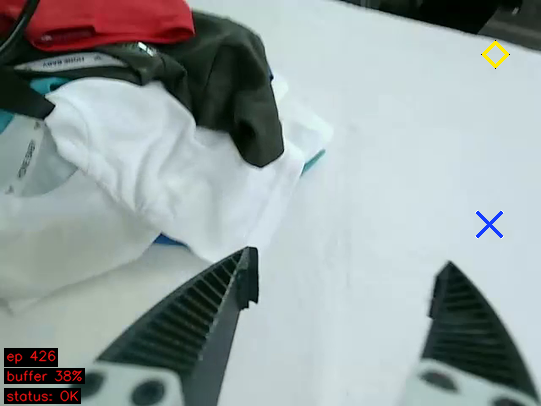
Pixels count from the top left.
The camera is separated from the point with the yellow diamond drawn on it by 44.6 cm.
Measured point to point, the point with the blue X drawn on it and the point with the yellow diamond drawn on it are 22.5 cm apart.
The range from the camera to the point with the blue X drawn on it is 34.9 cm.
